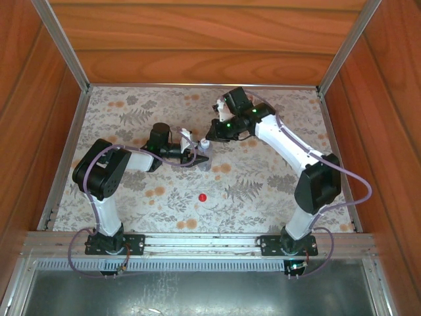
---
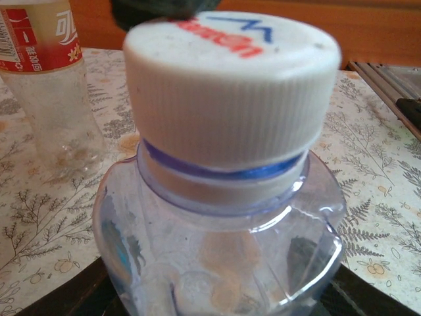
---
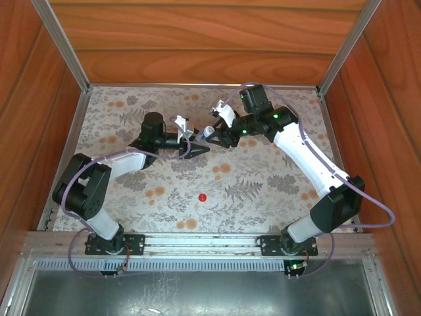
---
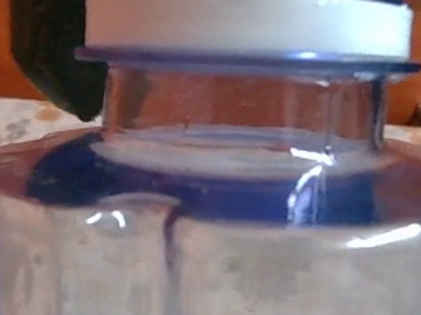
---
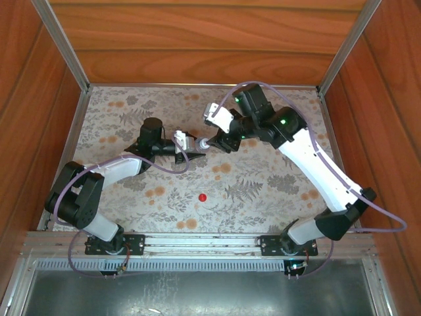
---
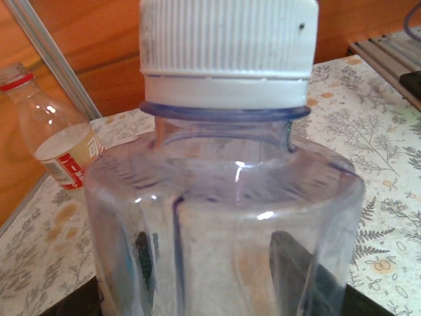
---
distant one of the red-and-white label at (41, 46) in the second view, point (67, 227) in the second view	point (67, 227) in the second view
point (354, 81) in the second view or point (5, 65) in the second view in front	point (5, 65) in the second view
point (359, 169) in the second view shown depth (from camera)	30.6 cm
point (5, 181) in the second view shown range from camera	26.1 cm
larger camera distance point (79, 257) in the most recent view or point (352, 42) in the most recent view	point (352, 42) in the most recent view
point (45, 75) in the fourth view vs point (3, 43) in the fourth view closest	point (45, 75) in the fourth view
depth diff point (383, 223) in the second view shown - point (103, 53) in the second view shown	-33.3 cm
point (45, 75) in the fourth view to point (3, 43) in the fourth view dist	67.2 cm
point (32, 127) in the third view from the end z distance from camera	61.1 cm
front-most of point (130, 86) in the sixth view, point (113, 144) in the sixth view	point (113, 144) in the sixth view
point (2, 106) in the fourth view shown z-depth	64.8 cm
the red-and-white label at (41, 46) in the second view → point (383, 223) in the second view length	32.6 cm
